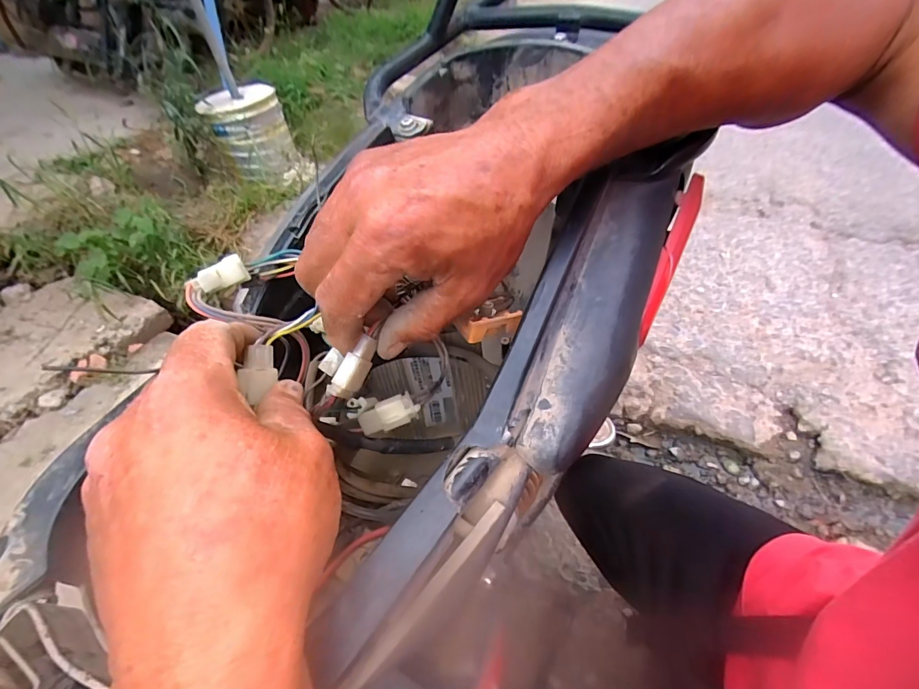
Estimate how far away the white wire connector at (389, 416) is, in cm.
26.0
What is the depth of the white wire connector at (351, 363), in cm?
22.0
